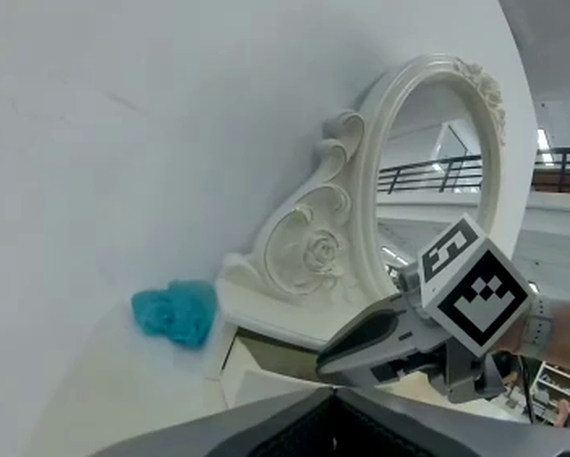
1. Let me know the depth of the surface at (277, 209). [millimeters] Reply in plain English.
In this image, the depth of the surface at (277, 209) is roughly 377mm.
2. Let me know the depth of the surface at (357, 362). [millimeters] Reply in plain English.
In this image, the depth of the surface at (357, 362) is roughly 177mm.
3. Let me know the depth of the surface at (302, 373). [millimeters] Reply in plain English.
In this image, the depth of the surface at (302, 373) is roughly 267mm.
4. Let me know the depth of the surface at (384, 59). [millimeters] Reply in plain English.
In this image, the depth of the surface at (384, 59) is roughly 446mm.
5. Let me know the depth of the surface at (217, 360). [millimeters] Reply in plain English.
In this image, the depth of the surface at (217, 360) is roughly 239mm.
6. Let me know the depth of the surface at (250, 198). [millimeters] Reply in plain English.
In this image, the depth of the surface at (250, 198) is roughly 383mm.
